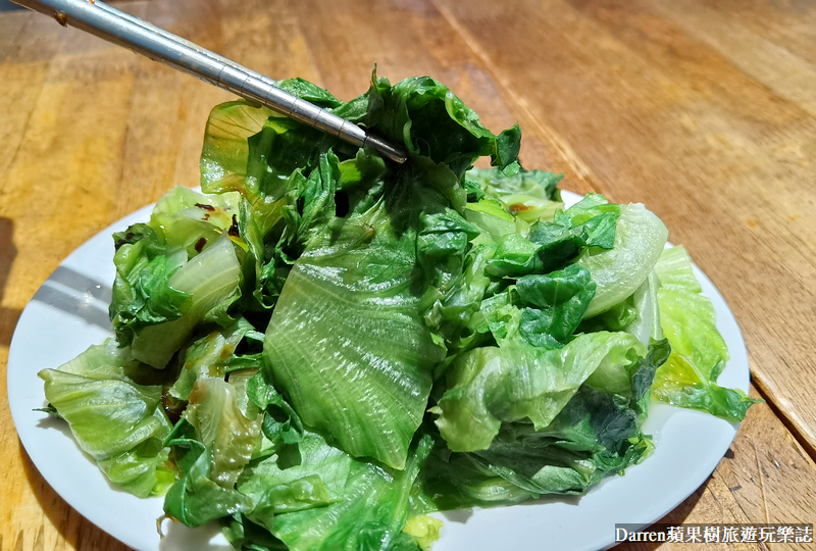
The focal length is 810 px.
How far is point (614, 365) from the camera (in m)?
0.222
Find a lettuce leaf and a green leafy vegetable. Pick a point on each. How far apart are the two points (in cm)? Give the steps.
Lettuce leaf: at (521, 384), depth ≈ 21.4 cm
Green leafy vegetable: at (693, 345), depth ≈ 26.2 cm
Gap in the image plane ≈ 6.2 cm
Depth gap = 26.2 - 21.4 = 4.8 cm
Straight-line distance = √(gap in the image plane² + depth gap²) = √(6.2² + 4.8²) = 7.8 cm
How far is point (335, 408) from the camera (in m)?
0.226
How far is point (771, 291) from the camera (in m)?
0.331
